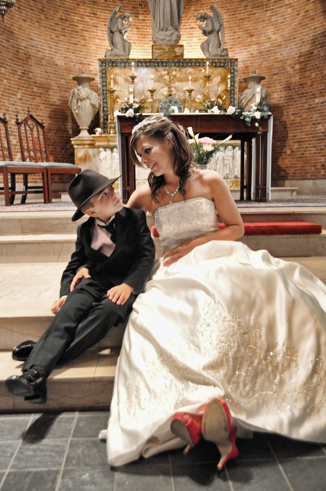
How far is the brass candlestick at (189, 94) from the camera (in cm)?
622.3
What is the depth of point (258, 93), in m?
5.422
